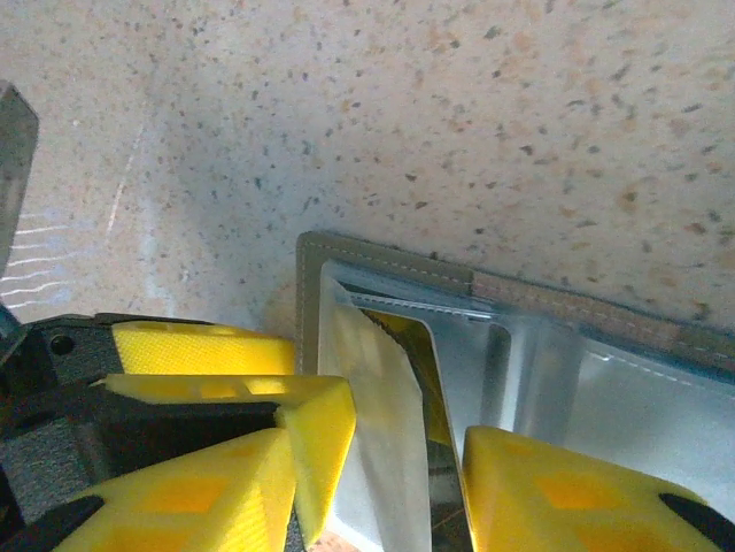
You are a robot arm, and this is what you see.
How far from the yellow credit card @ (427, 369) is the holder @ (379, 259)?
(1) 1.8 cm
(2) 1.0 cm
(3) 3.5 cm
(3) 3.5 cm
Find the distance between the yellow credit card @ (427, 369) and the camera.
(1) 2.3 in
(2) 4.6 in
(2) 4.6 in
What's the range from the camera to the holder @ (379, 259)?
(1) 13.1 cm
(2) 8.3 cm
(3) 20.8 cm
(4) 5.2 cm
(1) 13.1 cm
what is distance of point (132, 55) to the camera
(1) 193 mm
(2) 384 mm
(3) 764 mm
(1) 193 mm
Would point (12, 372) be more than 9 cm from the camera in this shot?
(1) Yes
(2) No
(1) Yes
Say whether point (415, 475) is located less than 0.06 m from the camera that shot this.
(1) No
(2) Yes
(1) No
